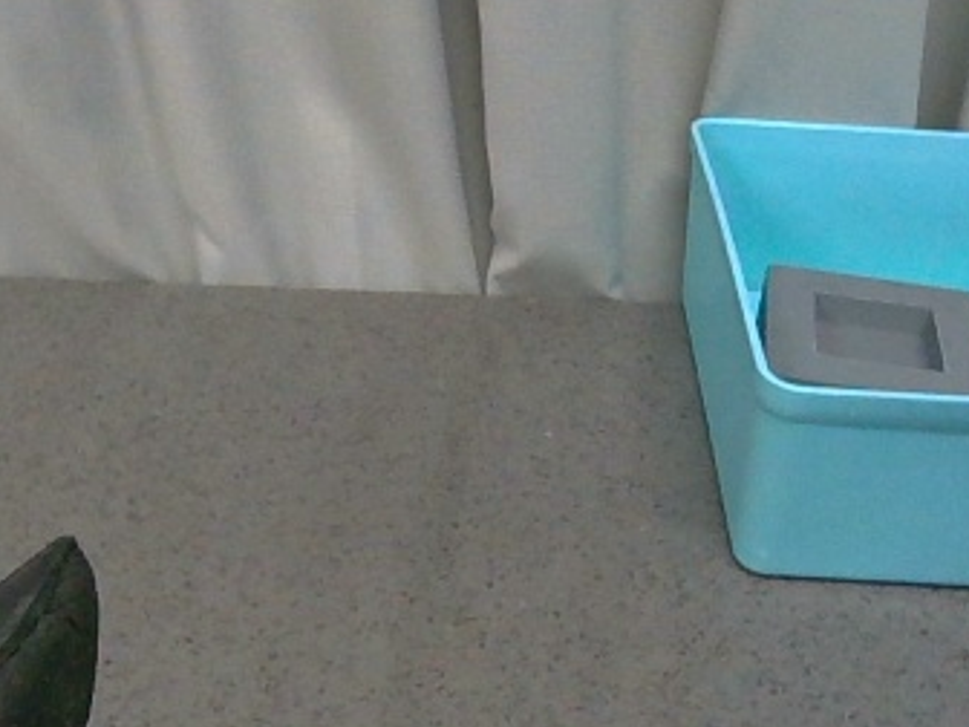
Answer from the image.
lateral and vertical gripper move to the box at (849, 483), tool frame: Right 14 cm / down 19 cm
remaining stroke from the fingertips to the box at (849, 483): 27 cm
